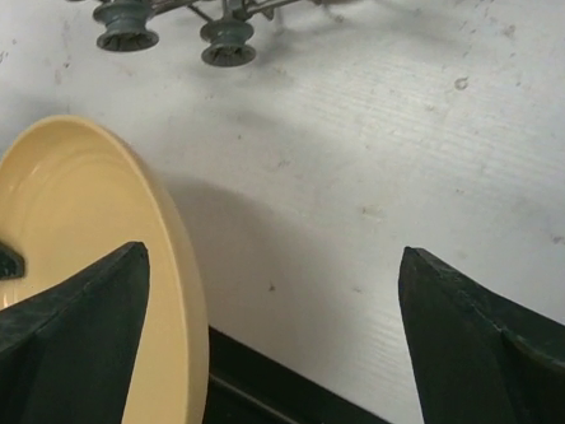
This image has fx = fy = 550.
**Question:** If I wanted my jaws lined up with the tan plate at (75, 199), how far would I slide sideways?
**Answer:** For the tan plate at (75, 199): 0.109 m left.

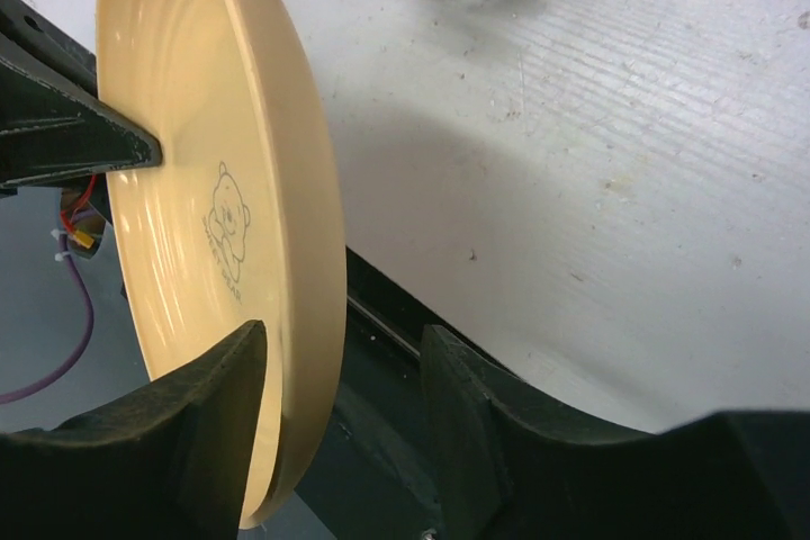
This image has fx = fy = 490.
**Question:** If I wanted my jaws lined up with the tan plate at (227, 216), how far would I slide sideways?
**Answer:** For the tan plate at (227, 216): 0.045 m left.

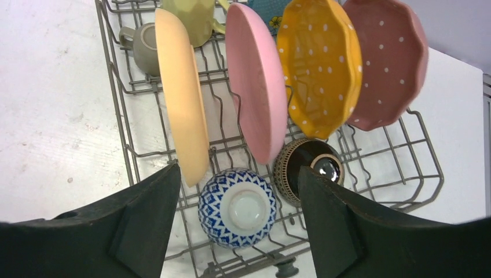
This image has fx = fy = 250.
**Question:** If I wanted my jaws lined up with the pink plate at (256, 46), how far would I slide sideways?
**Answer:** For the pink plate at (256, 46): 0.015 m right.

